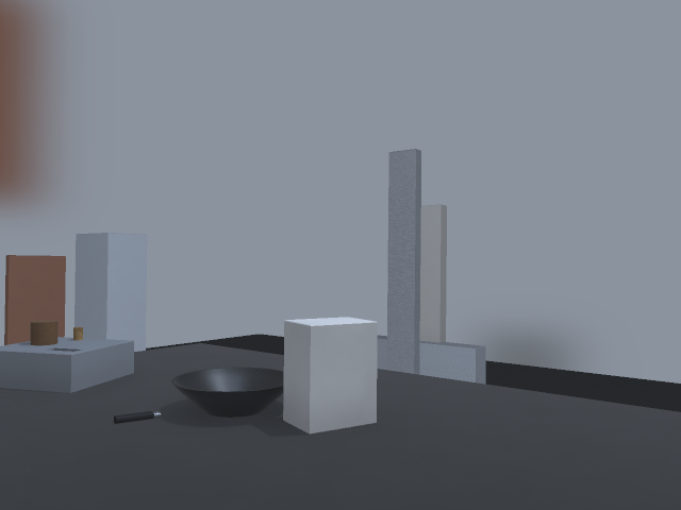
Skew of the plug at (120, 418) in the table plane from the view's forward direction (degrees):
56 deg
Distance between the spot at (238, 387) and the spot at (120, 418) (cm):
13.4 centimetres
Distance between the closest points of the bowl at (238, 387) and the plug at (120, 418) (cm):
2.6 centimetres
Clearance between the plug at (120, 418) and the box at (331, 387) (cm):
11.8 centimetres
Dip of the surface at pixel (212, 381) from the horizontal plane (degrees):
45 deg
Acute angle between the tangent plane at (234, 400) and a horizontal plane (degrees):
46 deg
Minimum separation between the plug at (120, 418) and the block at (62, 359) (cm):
14.7 centimetres
